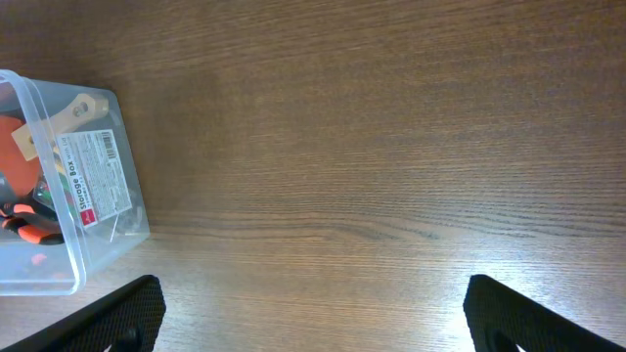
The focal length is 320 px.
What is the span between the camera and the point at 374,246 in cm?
30.0

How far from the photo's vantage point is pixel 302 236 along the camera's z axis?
12.41 inches

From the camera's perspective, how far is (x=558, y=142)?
246 mm

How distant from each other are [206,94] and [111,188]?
0.13 meters

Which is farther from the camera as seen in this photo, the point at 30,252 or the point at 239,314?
the point at 30,252

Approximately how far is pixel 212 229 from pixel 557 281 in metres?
0.32

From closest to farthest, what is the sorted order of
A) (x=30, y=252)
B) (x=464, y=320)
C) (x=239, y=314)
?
1. (x=464, y=320)
2. (x=239, y=314)
3. (x=30, y=252)

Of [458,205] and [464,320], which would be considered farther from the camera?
[464,320]

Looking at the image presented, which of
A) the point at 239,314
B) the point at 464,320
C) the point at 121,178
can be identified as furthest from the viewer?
the point at 239,314

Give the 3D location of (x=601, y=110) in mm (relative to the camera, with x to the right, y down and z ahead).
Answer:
(218, -49, 236)

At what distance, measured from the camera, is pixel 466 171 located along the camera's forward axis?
26.7 centimetres

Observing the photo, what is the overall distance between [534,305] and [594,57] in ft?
0.82

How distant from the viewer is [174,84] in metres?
0.31

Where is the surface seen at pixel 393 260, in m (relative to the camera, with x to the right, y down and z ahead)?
(0.079, 0.081, 0.299)

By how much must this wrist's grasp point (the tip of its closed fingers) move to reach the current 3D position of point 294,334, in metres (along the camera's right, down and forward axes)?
(-0.016, 0.139, 0.249)

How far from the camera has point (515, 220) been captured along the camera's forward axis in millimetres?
266

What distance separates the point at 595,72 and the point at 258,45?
0.867ft

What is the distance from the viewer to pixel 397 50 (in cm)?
25.9

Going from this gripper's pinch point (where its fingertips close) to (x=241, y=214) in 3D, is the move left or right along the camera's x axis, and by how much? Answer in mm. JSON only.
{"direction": "left", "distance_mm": 71}

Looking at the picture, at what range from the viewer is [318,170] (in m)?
0.30

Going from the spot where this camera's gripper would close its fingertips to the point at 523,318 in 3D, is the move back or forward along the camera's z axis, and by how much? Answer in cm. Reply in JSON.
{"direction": "back", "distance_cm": 2.6}

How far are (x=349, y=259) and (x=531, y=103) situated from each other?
0.666 ft

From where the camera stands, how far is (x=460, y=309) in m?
0.29

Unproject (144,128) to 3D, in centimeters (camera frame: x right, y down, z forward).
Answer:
(-17.3, -4.8, 33.0)

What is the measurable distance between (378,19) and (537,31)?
118mm

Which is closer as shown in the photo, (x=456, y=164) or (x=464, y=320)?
(x=456, y=164)

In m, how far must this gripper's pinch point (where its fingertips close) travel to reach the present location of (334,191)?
0.20
